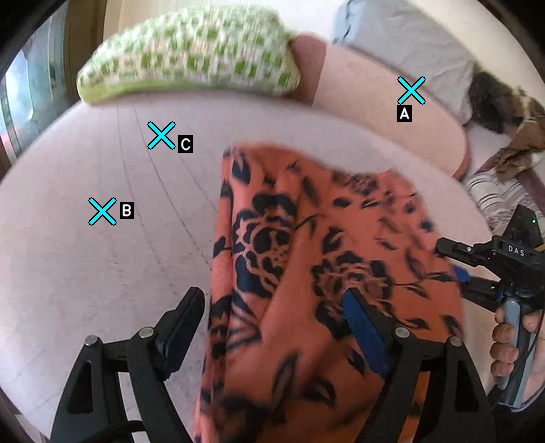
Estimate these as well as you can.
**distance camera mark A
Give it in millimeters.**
424

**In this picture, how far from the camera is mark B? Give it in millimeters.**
157

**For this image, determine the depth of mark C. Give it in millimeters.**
242

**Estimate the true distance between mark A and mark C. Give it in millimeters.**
687

